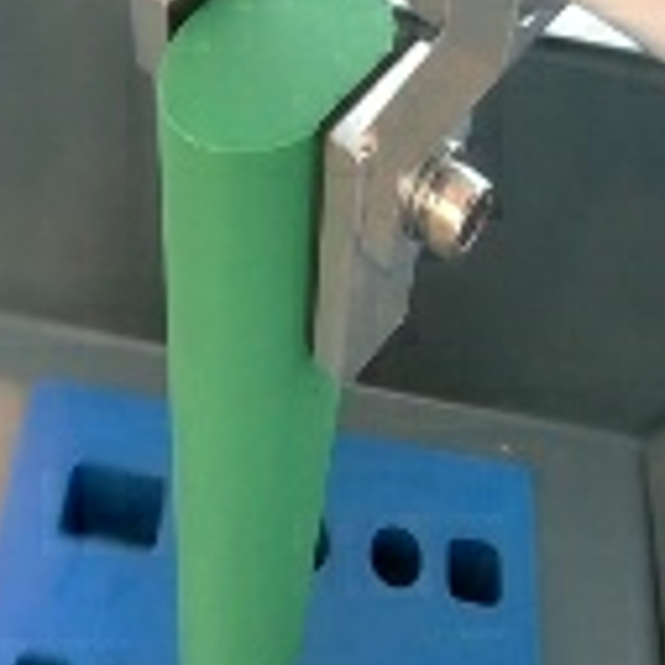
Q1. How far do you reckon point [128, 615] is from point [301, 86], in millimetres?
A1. Roughly 243 millimeters

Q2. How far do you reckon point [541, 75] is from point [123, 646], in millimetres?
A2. Roughly 254 millimeters

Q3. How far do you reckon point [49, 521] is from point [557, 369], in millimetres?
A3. Roughly 262 millimeters

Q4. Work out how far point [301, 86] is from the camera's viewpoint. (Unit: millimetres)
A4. Roughly 116 millimeters

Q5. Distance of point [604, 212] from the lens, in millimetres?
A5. Roughly 397 millimeters

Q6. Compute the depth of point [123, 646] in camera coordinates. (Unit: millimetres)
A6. Roughly 311 millimeters

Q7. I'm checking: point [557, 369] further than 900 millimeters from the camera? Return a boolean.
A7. False

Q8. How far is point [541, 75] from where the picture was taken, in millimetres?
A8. Roughly 374 millimeters

